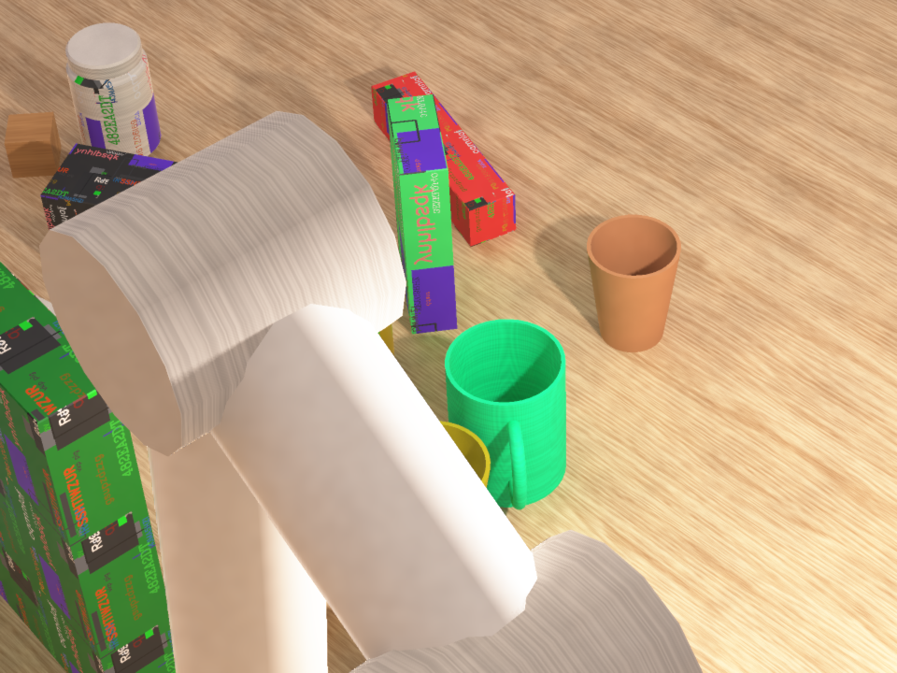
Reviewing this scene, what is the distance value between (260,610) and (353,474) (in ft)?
0.611

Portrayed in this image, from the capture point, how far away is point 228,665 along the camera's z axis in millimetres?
978

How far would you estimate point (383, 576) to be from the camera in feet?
2.549

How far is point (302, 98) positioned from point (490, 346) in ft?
1.433

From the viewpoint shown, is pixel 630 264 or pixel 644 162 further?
pixel 644 162

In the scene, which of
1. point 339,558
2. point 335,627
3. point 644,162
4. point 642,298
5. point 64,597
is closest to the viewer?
point 339,558

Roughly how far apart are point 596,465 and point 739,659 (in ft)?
0.641

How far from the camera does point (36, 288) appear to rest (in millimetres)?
1684

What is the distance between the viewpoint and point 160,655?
135.5 cm

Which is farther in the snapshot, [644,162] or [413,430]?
[644,162]

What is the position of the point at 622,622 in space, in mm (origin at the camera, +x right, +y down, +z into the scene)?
(65, 106, 778)

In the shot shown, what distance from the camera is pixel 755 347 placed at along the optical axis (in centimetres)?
160.2

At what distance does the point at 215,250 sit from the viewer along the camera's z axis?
2.543 feet

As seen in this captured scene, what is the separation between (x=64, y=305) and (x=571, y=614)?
232 millimetres

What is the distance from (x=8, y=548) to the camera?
4.494 ft

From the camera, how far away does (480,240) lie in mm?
1696

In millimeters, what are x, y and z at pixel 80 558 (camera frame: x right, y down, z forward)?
(-219, 132, 1249)

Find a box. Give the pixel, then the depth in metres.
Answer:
(422, 212), 1.541 metres

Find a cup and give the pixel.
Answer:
[633,297]
